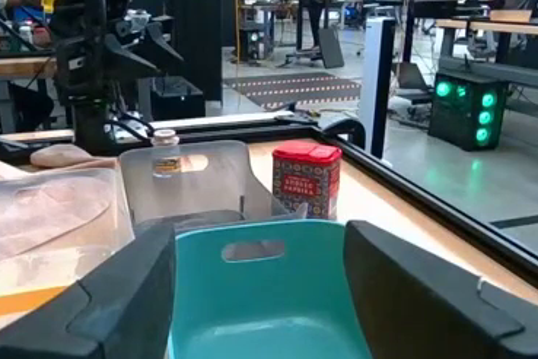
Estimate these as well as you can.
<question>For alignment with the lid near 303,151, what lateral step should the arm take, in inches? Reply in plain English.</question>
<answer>The side offset from the fingertips to the lid near 303,151 works out to 3.4 in right.</answer>
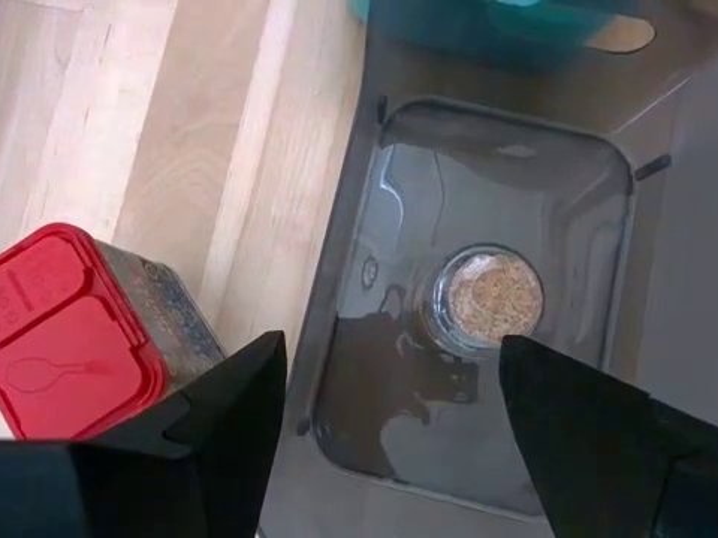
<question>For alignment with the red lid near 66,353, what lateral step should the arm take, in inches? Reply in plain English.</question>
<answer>The side offset from the fingertips to the red lid near 66,353 works out to 3.6 in left.</answer>
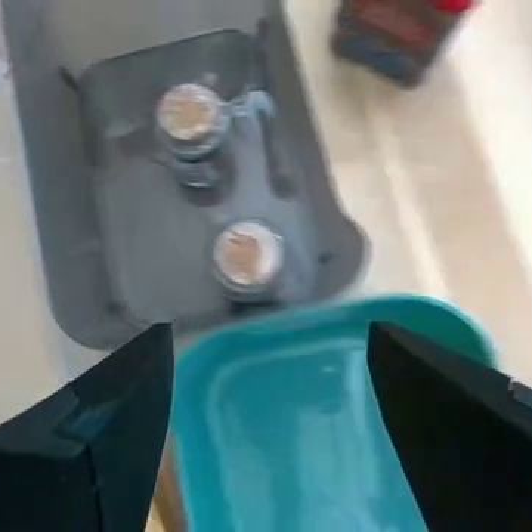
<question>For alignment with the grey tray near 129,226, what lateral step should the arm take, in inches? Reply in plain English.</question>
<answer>The side offset from the fingertips to the grey tray near 129,226 works out to 2.6 in left.</answer>
